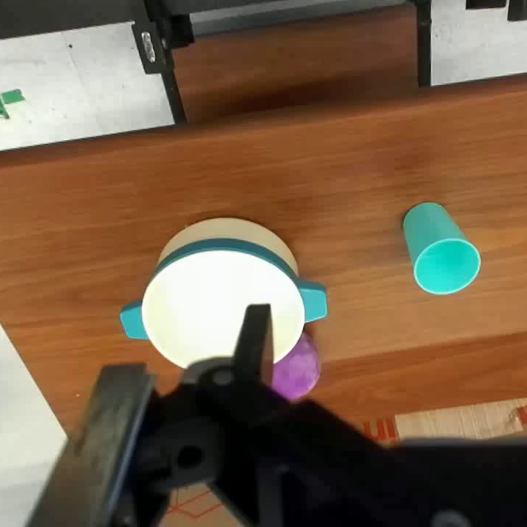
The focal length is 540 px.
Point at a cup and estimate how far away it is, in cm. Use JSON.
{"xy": [443, 253], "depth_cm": 41.1}
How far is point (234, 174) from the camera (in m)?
0.41
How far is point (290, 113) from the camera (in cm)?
40.3
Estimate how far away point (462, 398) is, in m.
0.58
